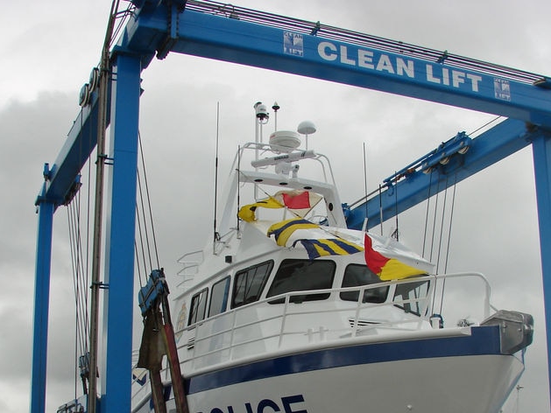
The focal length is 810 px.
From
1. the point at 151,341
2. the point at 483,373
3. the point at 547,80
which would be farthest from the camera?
the point at 547,80

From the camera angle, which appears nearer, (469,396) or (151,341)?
(469,396)

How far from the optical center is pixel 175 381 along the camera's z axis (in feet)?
35.7

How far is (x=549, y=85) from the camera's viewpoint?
44.9 ft

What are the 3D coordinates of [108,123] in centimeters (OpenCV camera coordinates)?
(-275, -136, 1326)

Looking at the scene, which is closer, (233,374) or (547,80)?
(233,374)

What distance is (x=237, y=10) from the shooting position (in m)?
12.1

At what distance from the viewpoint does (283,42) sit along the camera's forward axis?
483 inches

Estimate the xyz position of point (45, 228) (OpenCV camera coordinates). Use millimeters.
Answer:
(-5043, 491, 17745)

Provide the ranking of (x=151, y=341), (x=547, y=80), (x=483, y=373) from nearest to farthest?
1. (x=483, y=373)
2. (x=151, y=341)
3. (x=547, y=80)

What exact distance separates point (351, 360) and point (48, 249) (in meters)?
10.4

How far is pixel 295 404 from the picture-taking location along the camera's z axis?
9.44m

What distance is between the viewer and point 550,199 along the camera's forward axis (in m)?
13.9

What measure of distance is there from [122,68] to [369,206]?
816 centimetres

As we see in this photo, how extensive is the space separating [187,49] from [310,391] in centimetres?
546

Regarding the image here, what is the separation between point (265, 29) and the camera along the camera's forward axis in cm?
1221

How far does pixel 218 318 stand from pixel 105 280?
5.72ft

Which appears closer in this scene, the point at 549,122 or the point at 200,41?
the point at 200,41

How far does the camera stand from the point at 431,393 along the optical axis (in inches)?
349

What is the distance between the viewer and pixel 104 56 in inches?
481

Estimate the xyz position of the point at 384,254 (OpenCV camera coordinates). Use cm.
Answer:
(157, 69, 1157)

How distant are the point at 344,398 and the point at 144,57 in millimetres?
6037

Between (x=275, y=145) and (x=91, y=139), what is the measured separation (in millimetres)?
3363
